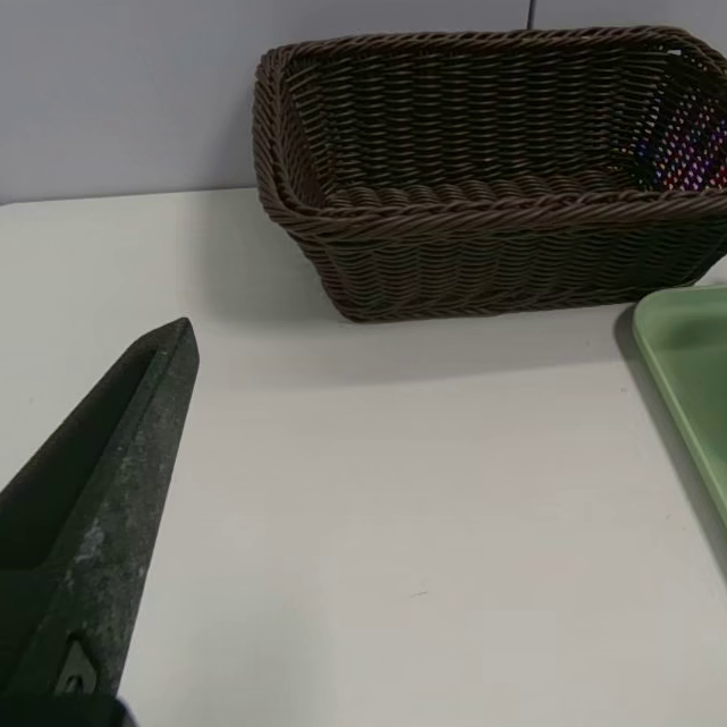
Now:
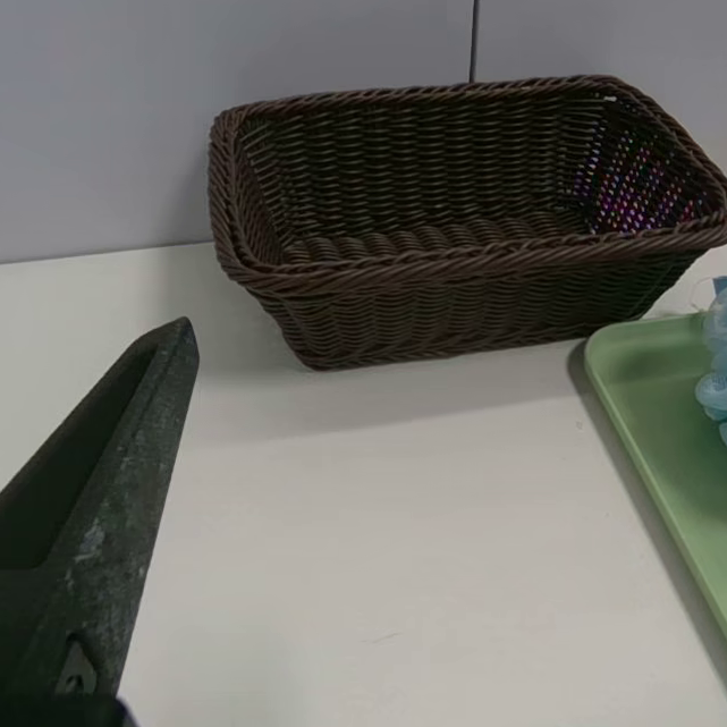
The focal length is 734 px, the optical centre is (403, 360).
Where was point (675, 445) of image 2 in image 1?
[724, 416]
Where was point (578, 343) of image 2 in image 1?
[627, 307]
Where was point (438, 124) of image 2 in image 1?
[491, 72]
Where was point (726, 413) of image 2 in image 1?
out of view
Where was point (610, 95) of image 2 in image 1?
[675, 49]
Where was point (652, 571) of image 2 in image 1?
[694, 544]
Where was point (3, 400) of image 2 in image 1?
[39, 337]
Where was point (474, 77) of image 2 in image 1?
[532, 24]
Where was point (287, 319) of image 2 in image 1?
[328, 266]
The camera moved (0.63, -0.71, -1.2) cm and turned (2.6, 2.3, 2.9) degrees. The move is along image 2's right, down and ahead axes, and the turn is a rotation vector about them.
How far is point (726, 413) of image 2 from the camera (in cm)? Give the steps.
Match in image 1: out of view, so can't triangulate
Depth ~ 37.5 cm
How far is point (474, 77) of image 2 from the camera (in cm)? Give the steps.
Match in image 1: (532, 24)
Lens distortion: small
Without the rotation = (532, 24) rotated by (-2.6, -2.3, -2.9) degrees = (484, 60)
Parallax in y = 60 - 77 = -17 px
Pixels from centre = 60 - 360 = -300 px
Depth = (focal length * move down - pixels from centre * move ahead) / parallax = (734 * (-0.71) - (-300) * (-1.2)) / (-17) = (-521.14 - 360) / (-17) = -881.14 / (-17) = 51.8 cm
